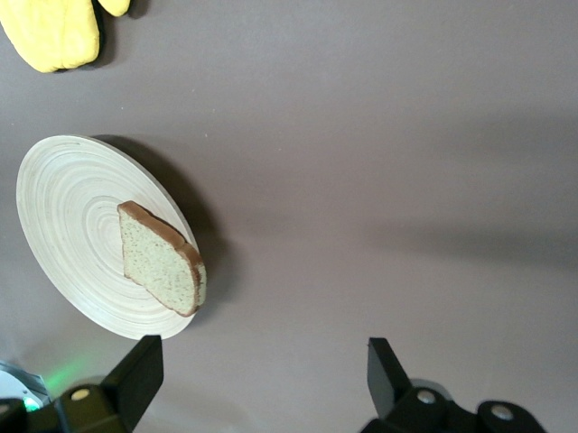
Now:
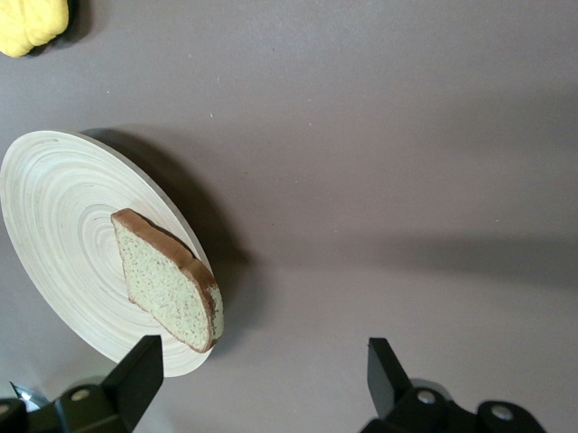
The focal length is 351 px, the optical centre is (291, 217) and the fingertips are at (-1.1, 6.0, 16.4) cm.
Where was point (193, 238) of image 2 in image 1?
[186, 226]
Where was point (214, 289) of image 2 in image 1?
[201, 266]
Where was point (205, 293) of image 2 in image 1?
[194, 269]
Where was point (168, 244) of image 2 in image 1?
[166, 231]
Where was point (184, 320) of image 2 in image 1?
[174, 291]
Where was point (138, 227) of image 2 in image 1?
[141, 216]
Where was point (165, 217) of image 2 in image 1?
[164, 209]
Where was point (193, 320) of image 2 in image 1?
[182, 290]
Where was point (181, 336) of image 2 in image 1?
[169, 304]
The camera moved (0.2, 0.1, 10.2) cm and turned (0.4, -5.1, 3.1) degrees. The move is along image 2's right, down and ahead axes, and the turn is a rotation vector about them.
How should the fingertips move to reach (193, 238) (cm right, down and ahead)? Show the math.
Same point in image 1: (186, 226)
Lens distortion: small
Corrected for the turn = (186, 226) rotated by (-0.4, 5.1, -3.1) degrees = (220, 233)
Shift in x = 220 - 193 = 27 px
Pixels from centre = 220 - 291 = -71 px
Depth = (focal length * move right - pixels from centre * move ahead) / shift = (351 * 0.2 - (-71) * 10.2) / 27 = (70.2 - (-724.2)) / 27 = 794.4 / 27 = 29.4 cm
Right of the camera = (x - centre x) * depth / focal length = (193 - 291) * 29.4 / 351 = -8.2 cm
Down from the camera = (y - centre y) * depth / focal length = (238 - 217) * 29.4 / 351 = 1.8 cm
From the fingertips = (right, down, depth) - fingertips = (-8.2, 1.8, 29.4) - (-1.1, 6.0, 16.4) = (-7.1, -4.2, 13.0) cm
Between the fingers? no
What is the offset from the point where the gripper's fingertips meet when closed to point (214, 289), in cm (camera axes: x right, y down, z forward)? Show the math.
Same point in image 1: (201, 266)
Lens distortion: small
Corrected for the turn = (201, 266) rotated by (-0.4, 5.1, -3.1) degrees = (236, 271)
Shift in x = 236 - 214 = 22 px
Pixels from centre = 236 - 291 = -55 px
Depth = (focal length * move right - pixels from centre * move ahead) / shift = (351 * 0.2 - (-55) * 10.2) / 22 = (70.2 - (-561)) / 22 = 631.2 / 22 = 28.7 cm
Right of the camera = (x - centre x) * depth / focal length = (214 - 291) * 28.7 / 351 = -6.3 cm
Down from the camera = (y - centre y) * depth / focal length = (289 - 217) * 28.7 / 351 = 5.9 cm
From the fingertips = (right, down, depth) - fingertips = (-6.3, 5.9, 28.7) - (-1.1, 6.0, 16.4) = (-5.2, -0.1, 12.3) cm
Between the fingers? no
